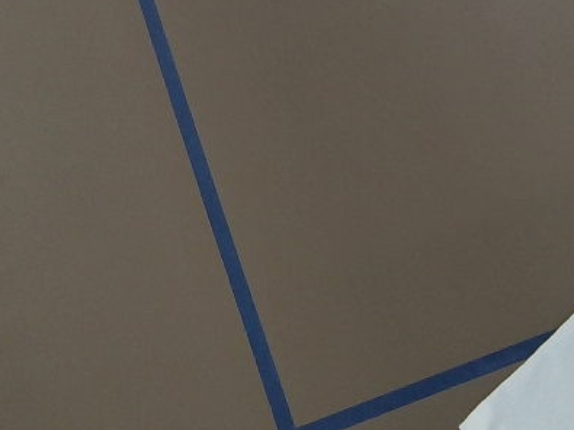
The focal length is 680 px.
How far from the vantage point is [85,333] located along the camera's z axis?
16.31 inches

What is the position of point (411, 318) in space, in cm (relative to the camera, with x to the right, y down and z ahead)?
(7.3, 6.1, 39.3)

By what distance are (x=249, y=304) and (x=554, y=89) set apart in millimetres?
232

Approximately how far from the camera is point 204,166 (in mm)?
429

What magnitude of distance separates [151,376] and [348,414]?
0.381ft

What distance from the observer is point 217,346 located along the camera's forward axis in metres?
0.403

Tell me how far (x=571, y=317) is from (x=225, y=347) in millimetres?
203

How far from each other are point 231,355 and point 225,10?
0.223m

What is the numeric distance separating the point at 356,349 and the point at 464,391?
66 mm

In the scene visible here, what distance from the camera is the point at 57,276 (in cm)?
42.4

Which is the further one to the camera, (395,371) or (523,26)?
(523,26)

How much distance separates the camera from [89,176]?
0.436 m

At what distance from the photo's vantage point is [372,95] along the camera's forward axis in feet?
1.399

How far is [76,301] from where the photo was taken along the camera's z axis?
419mm

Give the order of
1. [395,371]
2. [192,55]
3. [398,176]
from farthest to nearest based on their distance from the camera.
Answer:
[192,55]
[398,176]
[395,371]

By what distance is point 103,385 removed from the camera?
15.98 inches

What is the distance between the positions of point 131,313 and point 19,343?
6.8 centimetres

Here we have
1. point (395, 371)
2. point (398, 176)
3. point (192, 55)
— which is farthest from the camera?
point (192, 55)

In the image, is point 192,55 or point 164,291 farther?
point 192,55

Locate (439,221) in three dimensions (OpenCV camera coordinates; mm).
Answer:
(92, 4, 403)

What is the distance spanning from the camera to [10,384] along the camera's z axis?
0.413m

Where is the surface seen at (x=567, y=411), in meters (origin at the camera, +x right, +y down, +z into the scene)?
(0.158, 0.112, 0.371)
